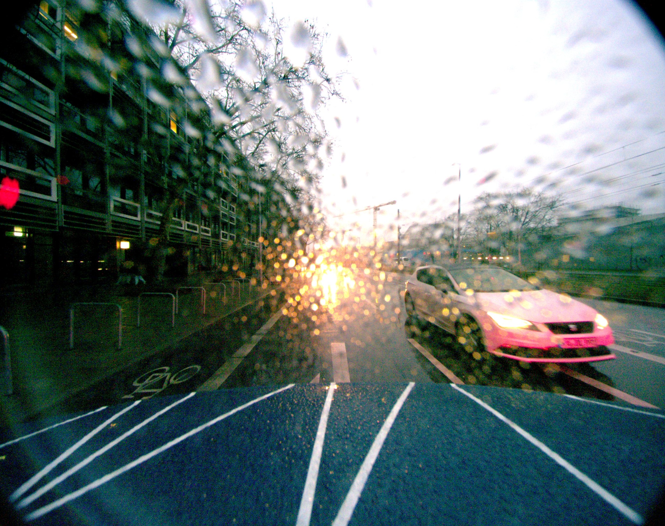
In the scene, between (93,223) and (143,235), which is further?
(143,235)

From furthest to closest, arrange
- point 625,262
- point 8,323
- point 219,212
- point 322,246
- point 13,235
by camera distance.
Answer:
point 322,246 → point 625,262 → point 219,212 → point 13,235 → point 8,323

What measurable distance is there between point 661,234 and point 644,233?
5.42 ft

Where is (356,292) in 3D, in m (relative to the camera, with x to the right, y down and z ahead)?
(1.22, 1.43, 12.38)

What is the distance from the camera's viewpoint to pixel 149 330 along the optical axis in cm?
606

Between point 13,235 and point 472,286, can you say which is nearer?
point 472,286

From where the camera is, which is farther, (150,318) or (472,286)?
(150,318)

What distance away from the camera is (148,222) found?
1662cm

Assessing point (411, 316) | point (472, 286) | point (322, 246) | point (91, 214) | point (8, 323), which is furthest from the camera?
point (322, 246)

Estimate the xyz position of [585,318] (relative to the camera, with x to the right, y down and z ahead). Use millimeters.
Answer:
(3658, 763, 3397)

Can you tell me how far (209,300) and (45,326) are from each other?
5.07m

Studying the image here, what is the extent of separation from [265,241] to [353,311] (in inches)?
1910

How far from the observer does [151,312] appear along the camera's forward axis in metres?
8.16

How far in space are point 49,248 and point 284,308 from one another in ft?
56.0

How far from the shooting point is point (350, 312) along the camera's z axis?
7725mm

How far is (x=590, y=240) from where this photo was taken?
37357 millimetres

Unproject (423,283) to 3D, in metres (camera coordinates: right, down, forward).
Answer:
(2.17, 0.43, 5.64)

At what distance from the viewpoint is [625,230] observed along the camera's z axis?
32694 mm

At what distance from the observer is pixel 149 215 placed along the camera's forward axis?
18.3 m

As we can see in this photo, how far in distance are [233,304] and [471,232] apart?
6127 cm

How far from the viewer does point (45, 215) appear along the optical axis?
10.4 m

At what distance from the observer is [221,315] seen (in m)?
7.93

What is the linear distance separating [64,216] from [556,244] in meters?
63.0
